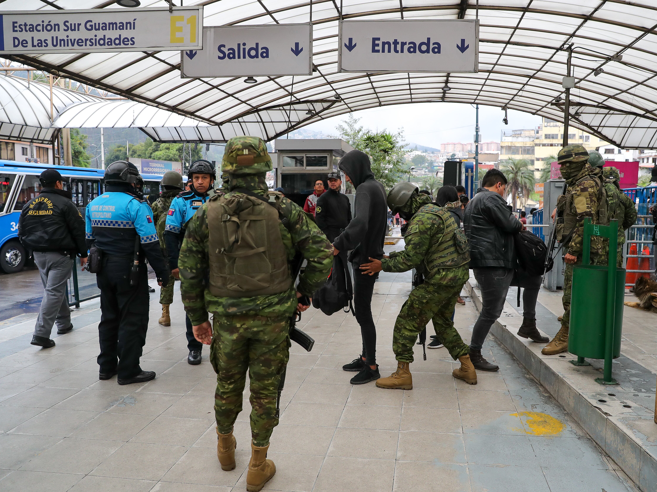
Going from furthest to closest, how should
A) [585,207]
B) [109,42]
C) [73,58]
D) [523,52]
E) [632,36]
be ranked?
1. [523,52]
2. [632,36]
3. [73,58]
4. [109,42]
5. [585,207]

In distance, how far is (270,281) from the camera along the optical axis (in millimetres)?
2660

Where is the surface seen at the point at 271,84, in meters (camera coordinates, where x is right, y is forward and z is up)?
(-1.83, 16.41, 5.24)

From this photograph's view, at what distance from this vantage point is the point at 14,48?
5.97 m

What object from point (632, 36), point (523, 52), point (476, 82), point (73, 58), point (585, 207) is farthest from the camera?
point (476, 82)

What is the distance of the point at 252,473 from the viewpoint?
269 cm

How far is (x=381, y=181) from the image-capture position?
25.8 metres

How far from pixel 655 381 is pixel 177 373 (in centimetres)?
393

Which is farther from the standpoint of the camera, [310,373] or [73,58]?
[73,58]

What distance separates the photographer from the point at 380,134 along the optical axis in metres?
26.9

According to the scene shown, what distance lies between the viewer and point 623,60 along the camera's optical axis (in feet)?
45.9

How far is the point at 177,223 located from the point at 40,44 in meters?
3.12

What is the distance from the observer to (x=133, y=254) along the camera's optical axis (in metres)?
4.33

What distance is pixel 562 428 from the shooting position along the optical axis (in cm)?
346

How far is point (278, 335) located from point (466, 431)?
1.59 metres

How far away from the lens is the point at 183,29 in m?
5.73

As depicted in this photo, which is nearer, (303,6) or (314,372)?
(314,372)

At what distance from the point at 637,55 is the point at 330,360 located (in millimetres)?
13168

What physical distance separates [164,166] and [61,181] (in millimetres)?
37757

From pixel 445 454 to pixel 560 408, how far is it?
1259 millimetres

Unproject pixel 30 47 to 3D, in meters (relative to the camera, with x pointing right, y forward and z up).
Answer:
(-3.49, 5.93, 2.32)

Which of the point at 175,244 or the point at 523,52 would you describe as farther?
the point at 523,52

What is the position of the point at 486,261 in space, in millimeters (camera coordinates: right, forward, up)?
(1360, 4376, -135)
